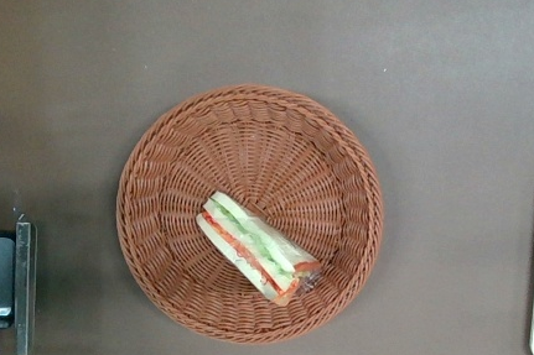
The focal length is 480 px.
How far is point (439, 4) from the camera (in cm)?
51.8
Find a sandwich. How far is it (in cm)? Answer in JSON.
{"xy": [275, 265], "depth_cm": 48.3}
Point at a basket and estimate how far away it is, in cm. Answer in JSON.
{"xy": [259, 144], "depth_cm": 54.4}
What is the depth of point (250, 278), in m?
0.504
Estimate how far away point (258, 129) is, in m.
0.540
